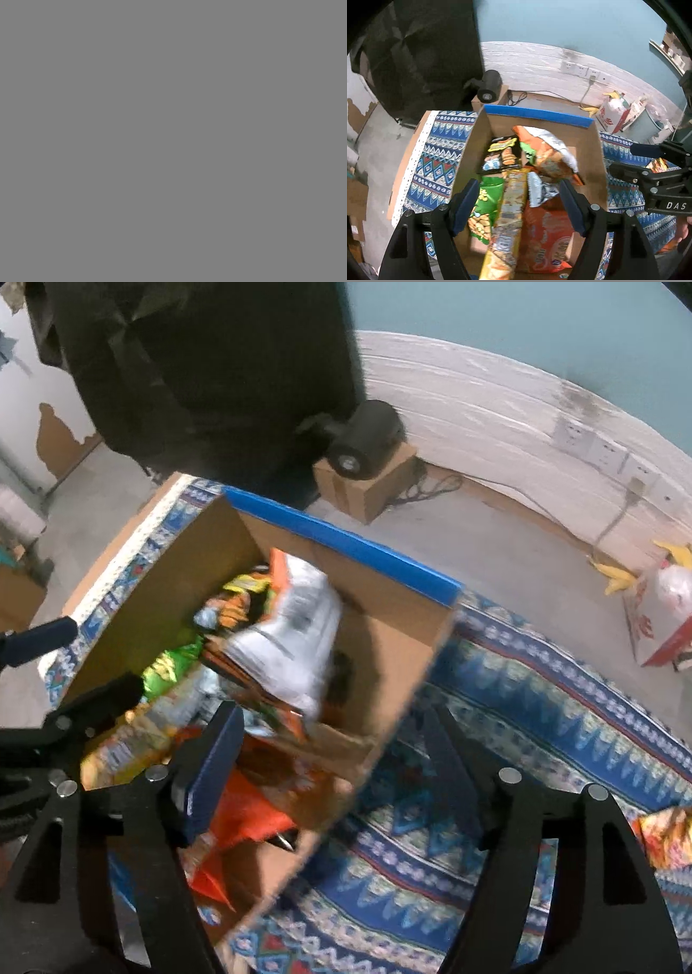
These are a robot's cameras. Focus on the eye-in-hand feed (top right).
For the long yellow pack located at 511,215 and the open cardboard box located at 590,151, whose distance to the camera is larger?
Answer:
open cardboard box
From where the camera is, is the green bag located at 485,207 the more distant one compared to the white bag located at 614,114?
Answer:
no
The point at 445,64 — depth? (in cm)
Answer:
41.9
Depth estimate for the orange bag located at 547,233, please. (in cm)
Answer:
15.0
